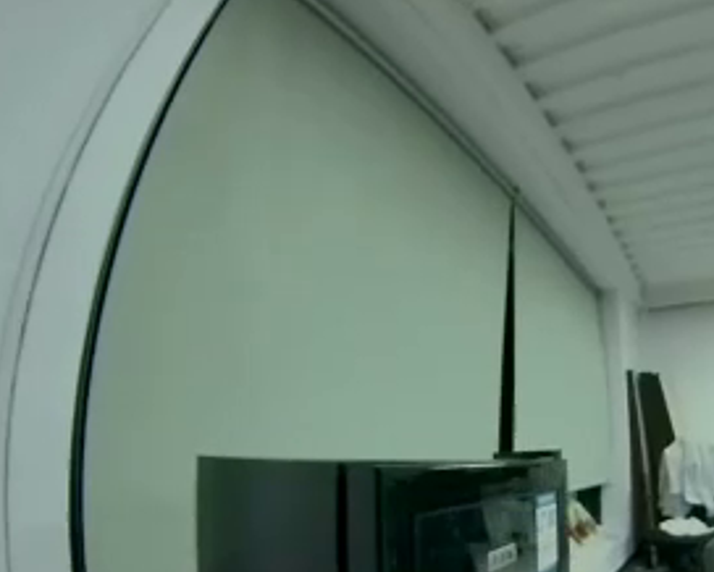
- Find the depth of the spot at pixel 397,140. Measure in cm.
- Depth: 177.6 cm.
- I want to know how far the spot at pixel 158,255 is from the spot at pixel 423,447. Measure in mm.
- That's roughly 1083 mm.
